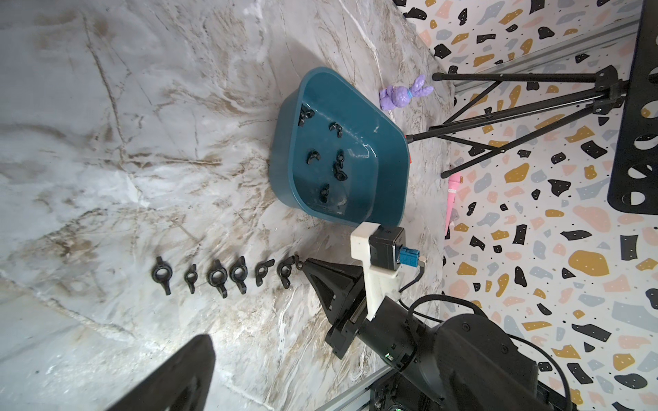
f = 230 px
Along the viewing direction, how far away is the teal storage box located at [391, 177], in centimetres? A rough figure will do. Digits only. Answer: 41
For my depth test, please say which of pixel [146, 159] and pixel [314, 186] is the farther object. Answer: pixel [314, 186]
What depth does the camera see the small wing nut located at [297, 264] at, in centimetres? A rough figure will do. Digits only. Answer: 32
Which one is more in the foreground, pixel [455, 175] or pixel [166, 161]? Answer: pixel [166, 161]
Range to pixel [388, 122], in centimetres? A rough figure will do. Digits only. Answer: 35
Pixel [403, 251] is it farther from camera than pixel [224, 249]? Answer: Nope.
